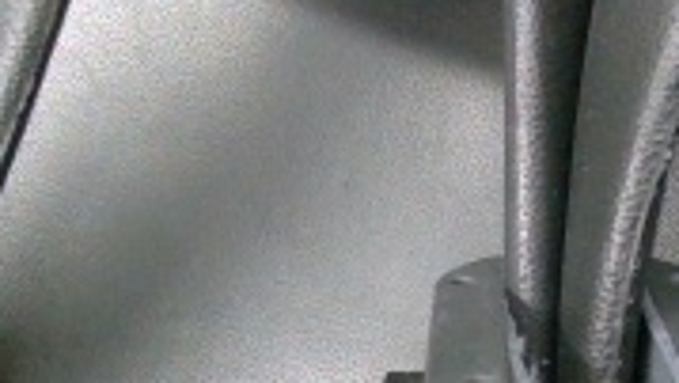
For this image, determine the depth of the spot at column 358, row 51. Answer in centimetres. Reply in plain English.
The distance between the lens and the spot at column 358, row 51 is 17.0 cm.
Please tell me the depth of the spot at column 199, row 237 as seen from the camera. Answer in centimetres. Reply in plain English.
Seen from the camera, the spot at column 199, row 237 lies at a depth of 17.3 cm.
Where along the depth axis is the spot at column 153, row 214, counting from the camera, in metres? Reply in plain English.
Along the camera's viewing axis, the spot at column 153, row 214 is 0.175 m out.
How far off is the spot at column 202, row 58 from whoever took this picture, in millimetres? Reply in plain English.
The z-distance from the camera to the spot at column 202, row 58 is 178 mm.
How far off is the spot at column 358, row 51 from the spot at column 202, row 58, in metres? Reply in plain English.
The distance separating the spot at column 202, row 58 and the spot at column 358, row 51 is roughly 0.032 m.
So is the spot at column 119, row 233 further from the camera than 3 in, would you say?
yep
